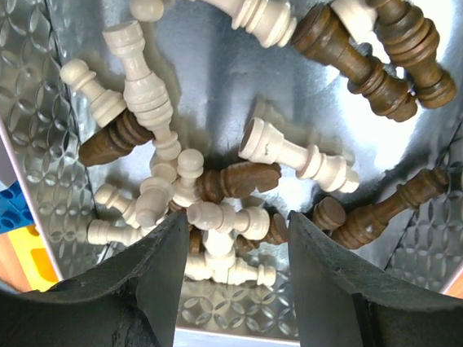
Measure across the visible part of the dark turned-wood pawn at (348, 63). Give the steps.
Actual size ≈ 5.5 cm
Edges: (303, 18), (405, 119)
Size in the image = √((405 − 303)² + (119 − 18)²) = 144 px
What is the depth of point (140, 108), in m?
0.139
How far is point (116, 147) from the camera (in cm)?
15.2
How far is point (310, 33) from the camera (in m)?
0.115
